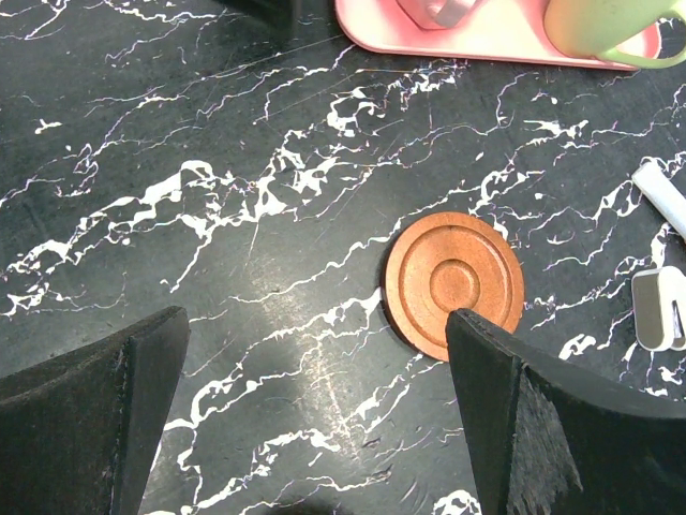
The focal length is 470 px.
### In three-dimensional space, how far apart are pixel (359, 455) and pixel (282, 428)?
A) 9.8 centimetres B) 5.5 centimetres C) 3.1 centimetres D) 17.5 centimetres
B

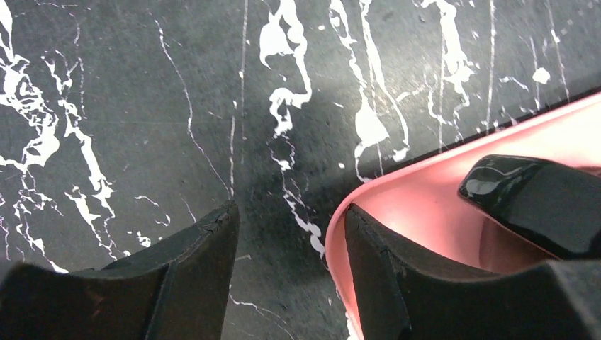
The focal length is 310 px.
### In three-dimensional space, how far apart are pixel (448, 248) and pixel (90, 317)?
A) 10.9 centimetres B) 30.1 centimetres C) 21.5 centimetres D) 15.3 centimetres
D

